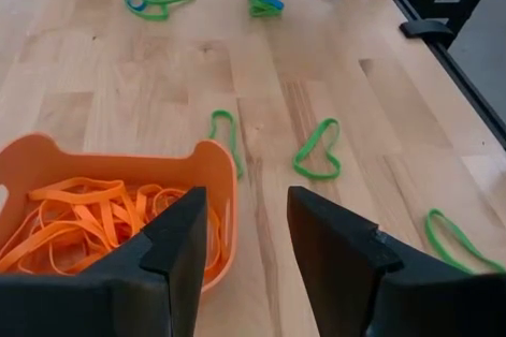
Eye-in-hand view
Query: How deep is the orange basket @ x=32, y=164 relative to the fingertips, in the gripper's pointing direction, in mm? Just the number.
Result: 125
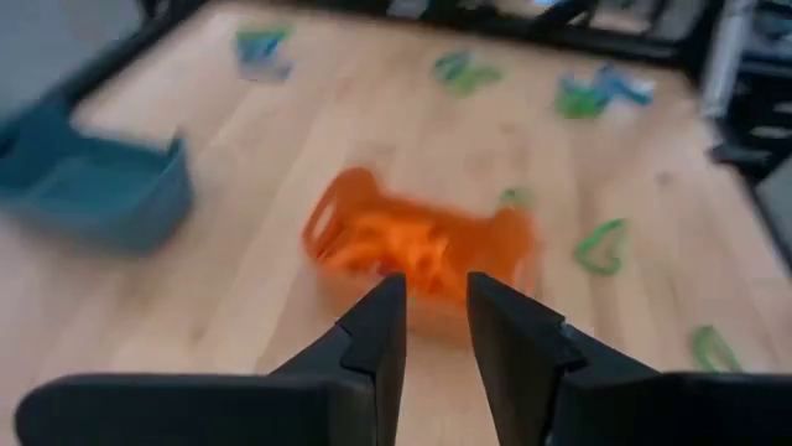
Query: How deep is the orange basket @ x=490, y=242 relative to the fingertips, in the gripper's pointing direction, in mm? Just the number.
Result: 202
